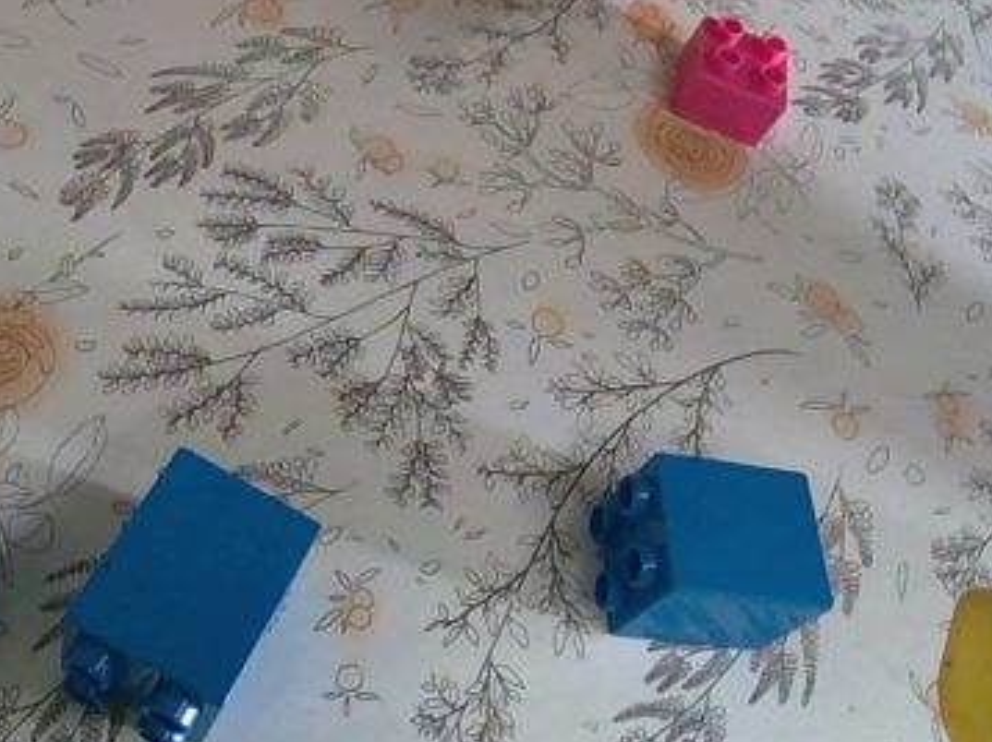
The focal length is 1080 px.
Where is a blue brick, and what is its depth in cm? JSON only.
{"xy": [710, 549], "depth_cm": 22.6}
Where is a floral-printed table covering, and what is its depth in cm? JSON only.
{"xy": [248, 142], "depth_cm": 29.6}
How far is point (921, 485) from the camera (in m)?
0.295
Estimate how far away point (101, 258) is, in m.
0.262
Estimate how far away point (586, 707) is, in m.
0.232
